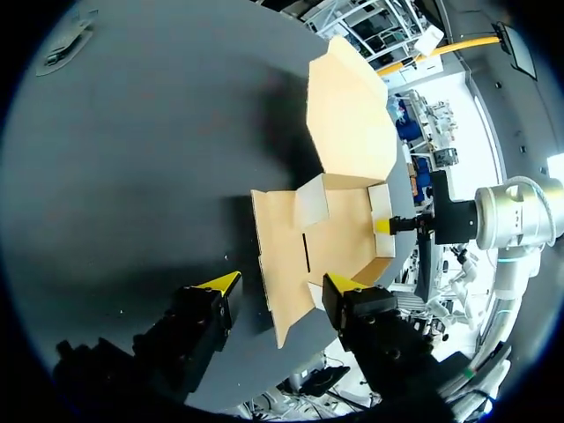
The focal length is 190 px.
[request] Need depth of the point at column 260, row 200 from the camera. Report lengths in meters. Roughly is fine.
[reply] Maybe 0.16 meters.
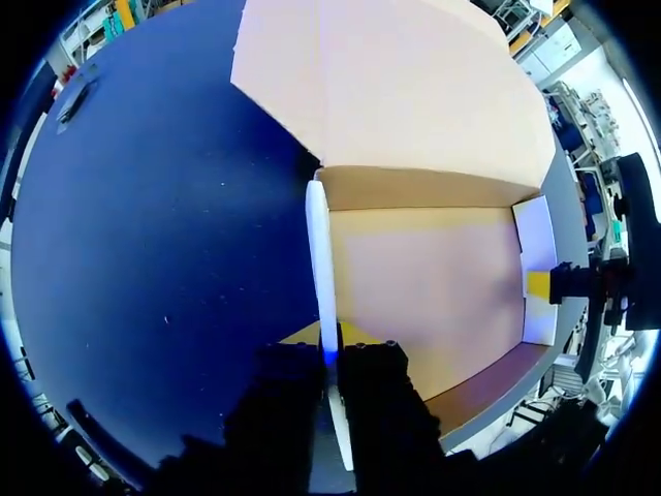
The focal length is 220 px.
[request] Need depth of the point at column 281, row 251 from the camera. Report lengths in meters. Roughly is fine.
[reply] Maybe 0.11 meters.
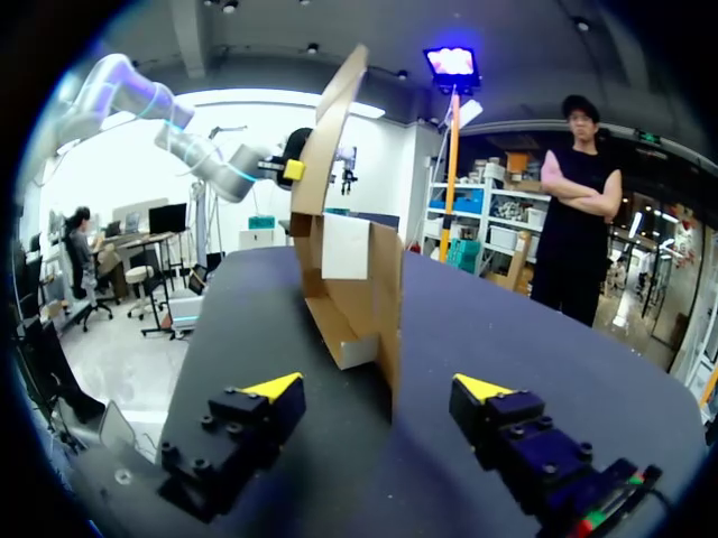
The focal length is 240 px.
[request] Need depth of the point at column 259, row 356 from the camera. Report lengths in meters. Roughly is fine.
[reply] Maybe 0.22 meters.
